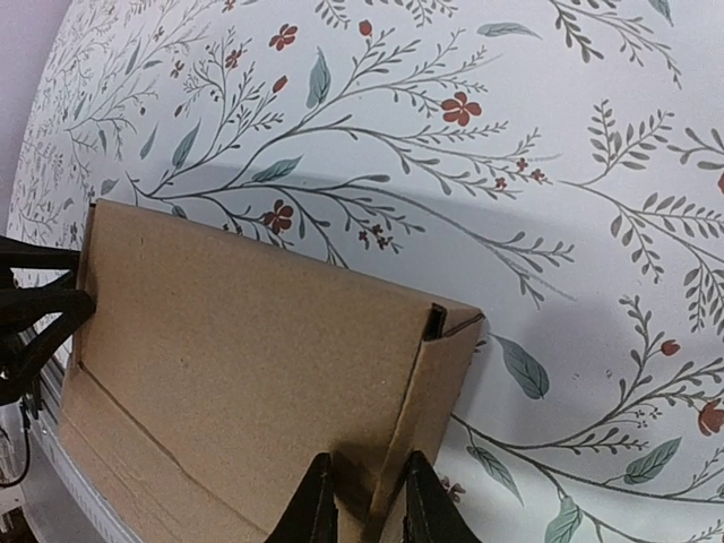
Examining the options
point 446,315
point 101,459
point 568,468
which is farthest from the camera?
point 101,459

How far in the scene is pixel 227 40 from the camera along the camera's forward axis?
0.623 feet

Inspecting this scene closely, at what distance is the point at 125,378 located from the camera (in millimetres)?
138

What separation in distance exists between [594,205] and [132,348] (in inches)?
7.05

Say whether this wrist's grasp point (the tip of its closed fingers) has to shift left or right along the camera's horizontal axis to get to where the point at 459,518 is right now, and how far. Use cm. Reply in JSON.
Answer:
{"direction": "right", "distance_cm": 1.7}

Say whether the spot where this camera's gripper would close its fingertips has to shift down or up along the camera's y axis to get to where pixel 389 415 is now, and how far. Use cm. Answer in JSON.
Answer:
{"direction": "up", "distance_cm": 1.9}

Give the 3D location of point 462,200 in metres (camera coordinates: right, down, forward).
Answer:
(0.034, -0.024, 0.130)

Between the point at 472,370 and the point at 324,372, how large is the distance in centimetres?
5.8

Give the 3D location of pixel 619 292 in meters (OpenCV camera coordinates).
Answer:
(0.082, 0.007, 0.105)

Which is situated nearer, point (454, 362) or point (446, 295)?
point (454, 362)

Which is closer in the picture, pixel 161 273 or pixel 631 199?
pixel 631 199

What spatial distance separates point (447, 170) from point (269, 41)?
123 mm

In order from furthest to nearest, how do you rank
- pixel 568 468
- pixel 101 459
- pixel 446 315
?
1. pixel 101 459
2. pixel 568 468
3. pixel 446 315

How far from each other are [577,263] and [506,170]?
39 mm

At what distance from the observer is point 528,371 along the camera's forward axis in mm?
118

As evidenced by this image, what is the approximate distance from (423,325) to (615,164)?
0.09 meters

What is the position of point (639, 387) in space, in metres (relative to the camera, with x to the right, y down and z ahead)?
(0.090, 0.039, 0.100)

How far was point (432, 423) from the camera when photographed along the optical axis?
10.1cm

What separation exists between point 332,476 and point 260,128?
15.3cm

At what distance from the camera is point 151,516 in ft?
0.40

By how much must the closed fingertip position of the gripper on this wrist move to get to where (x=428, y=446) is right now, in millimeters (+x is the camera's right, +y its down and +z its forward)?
(18, 0, 12)

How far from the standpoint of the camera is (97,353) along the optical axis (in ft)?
0.49

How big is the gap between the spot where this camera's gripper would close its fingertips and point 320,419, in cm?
1.9

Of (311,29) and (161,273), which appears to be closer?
(161,273)

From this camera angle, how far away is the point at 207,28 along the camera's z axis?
0.20 meters

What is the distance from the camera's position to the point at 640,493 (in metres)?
0.10

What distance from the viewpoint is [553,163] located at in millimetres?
116
